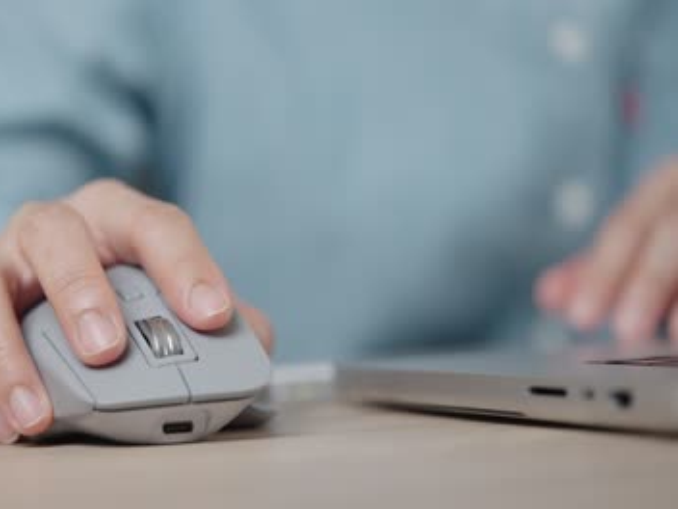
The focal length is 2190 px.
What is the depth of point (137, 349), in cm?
70.4
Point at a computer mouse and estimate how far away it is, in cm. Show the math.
Pixel: (149, 371)
Endpoints: (35, 363), (268, 380)
Span in the image = √((268 - 35)² + (380 - 363)²) = 234 px
Actual span ≈ 7.5 cm
Depth = focal length × actual span / span in the image = 2190 × 7.5 / 234 = 70.2 cm
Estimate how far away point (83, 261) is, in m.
0.726
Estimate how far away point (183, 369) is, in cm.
70.0
